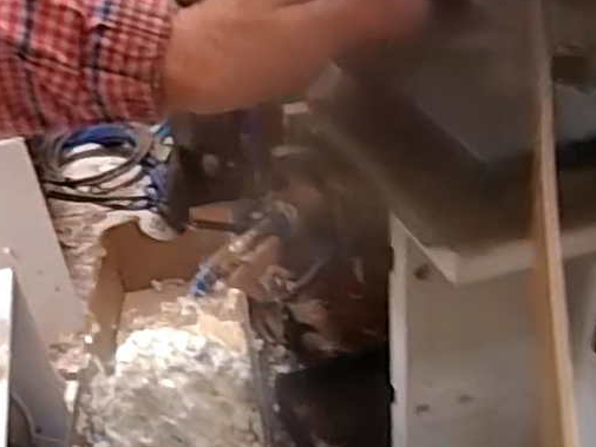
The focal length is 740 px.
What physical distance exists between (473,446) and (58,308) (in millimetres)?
408

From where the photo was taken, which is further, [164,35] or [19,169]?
[19,169]

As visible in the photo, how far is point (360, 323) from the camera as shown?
66.4 cm

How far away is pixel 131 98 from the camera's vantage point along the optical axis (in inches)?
13.64

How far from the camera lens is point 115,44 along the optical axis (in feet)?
1.10

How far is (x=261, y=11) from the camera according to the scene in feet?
1.09

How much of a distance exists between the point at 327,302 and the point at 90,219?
1.086 feet

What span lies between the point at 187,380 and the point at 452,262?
0.860ft

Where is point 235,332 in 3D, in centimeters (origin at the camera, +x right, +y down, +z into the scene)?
(-5.3, 9.3, 62.1)

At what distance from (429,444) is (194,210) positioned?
0.37m

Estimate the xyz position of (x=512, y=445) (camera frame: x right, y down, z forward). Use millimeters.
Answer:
(129, 134, 436)

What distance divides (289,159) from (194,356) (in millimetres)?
152

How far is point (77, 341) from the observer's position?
0.68m

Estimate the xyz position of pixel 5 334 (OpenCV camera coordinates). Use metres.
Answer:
(-0.152, 0.058, 0.380)

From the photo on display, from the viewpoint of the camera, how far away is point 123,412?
481 millimetres

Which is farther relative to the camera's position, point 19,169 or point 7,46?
point 19,169

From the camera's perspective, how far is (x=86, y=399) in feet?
1.59

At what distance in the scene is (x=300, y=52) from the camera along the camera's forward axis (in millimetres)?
325

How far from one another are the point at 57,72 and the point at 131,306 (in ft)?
1.40

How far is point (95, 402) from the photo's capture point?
1.624 ft
